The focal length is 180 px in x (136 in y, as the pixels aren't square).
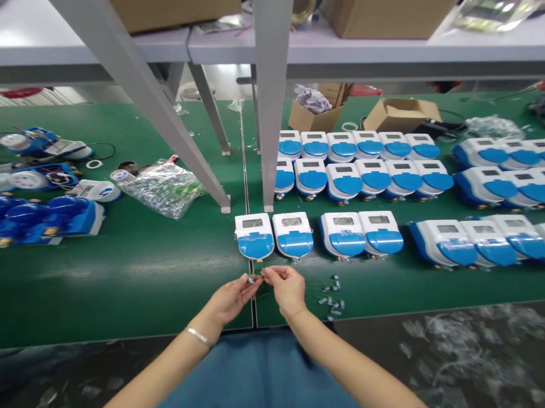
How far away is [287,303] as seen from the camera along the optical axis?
1.096ft

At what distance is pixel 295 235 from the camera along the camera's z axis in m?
0.449

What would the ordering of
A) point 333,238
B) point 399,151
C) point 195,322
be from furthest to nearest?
1. point 399,151
2. point 333,238
3. point 195,322

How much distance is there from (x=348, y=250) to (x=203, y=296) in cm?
40.3

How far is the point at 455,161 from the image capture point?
740 millimetres

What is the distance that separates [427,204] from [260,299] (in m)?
0.681

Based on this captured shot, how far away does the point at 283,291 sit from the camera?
1.151 ft

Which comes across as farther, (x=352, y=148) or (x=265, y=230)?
(x=352, y=148)

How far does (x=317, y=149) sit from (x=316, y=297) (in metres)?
0.581

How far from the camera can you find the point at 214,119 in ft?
1.850

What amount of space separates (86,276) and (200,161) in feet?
1.789

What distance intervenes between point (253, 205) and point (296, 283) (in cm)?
34.4

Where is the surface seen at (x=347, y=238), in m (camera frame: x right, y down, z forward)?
(0.182, 0.112, 0.446)

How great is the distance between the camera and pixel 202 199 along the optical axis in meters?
0.621

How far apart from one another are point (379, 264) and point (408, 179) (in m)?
0.344

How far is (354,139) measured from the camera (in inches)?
25.21

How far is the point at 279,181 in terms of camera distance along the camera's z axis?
54.5 centimetres

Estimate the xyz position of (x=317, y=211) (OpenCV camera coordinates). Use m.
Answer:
(0.145, 0.034, 0.590)

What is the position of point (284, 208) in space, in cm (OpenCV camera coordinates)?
(3.8, 2.2, 60.3)

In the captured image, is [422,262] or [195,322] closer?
[195,322]

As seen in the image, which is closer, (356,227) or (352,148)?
(356,227)

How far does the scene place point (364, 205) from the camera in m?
0.620

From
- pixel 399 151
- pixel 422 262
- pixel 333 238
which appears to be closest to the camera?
pixel 333 238
